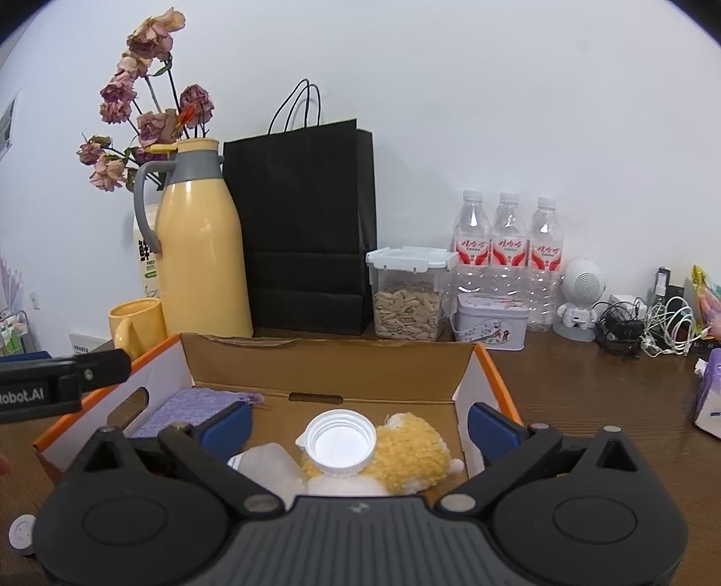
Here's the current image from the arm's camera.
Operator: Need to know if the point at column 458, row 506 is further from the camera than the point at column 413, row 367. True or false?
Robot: false
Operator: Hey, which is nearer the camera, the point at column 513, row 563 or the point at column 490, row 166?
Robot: the point at column 513, row 563
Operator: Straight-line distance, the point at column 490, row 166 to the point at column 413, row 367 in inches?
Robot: 15.4 inches
